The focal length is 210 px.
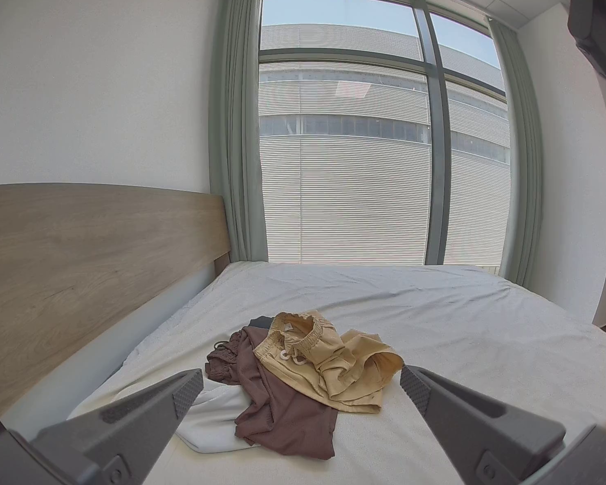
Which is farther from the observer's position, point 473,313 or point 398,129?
point 398,129

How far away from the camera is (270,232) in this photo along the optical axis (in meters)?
1.595

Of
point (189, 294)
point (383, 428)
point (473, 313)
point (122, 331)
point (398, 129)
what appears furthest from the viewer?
point (398, 129)

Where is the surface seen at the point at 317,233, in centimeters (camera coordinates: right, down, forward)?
(11.0, -6.8, 161.4)

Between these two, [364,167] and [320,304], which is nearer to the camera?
[320,304]

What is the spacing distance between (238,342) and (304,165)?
134.5 centimetres

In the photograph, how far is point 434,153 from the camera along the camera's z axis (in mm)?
1510

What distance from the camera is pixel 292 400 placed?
350 mm

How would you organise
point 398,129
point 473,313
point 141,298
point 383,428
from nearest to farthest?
point 383,428, point 141,298, point 473,313, point 398,129

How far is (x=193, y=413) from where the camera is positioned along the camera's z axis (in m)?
0.274

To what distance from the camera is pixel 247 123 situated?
4.254ft

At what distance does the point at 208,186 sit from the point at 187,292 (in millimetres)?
749

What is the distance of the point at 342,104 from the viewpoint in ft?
4.879

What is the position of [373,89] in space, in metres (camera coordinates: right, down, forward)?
(0.564, -1.236, 1.470)

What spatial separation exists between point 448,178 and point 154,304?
1.983 metres

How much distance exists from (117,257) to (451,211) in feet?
6.672

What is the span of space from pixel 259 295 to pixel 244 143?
39.31 inches

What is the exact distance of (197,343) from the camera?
527 mm

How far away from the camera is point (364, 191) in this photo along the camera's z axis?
1.582 meters

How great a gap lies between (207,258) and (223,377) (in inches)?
33.40

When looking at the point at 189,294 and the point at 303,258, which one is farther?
the point at 303,258

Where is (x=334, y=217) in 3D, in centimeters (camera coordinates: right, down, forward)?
(24.0, -19.2, 160.2)

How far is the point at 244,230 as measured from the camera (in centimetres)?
145.1
